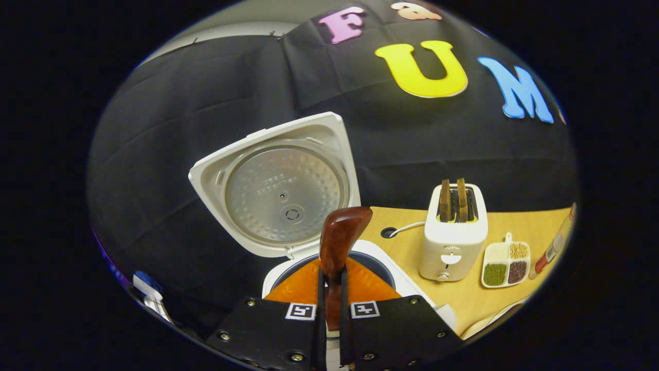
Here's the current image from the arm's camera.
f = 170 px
the spoon seen at (x=340, y=237) z-depth:
9.5 centimetres
spatial distance the spoon seen at (x=340, y=237) to the wooden table seen at (x=406, y=242):
43.1 centimetres
deeper of the spot at pixel (x=397, y=135) and the white toaster seen at (x=453, y=239):
the spot at pixel (x=397, y=135)
closer one (the open lid seen at (x=280, y=185), the wooden table seen at (x=406, y=242)):
the open lid
which farther the spot at pixel (x=324, y=160) or the spot at pixel (x=381, y=103):
the spot at pixel (x=381, y=103)
